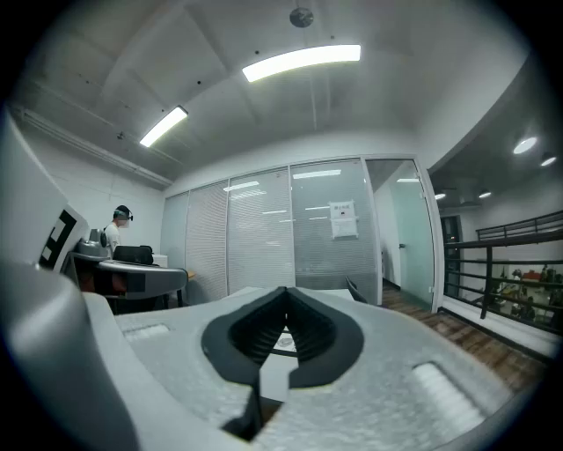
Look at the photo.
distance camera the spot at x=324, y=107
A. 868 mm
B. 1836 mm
B
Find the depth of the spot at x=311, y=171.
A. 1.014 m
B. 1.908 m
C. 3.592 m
B
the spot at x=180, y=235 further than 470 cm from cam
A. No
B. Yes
A
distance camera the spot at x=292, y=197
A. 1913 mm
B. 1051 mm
A
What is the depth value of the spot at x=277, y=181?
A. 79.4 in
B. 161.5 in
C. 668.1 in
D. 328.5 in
A
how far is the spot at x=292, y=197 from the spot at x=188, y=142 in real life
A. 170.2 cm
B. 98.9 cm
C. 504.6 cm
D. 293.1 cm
D
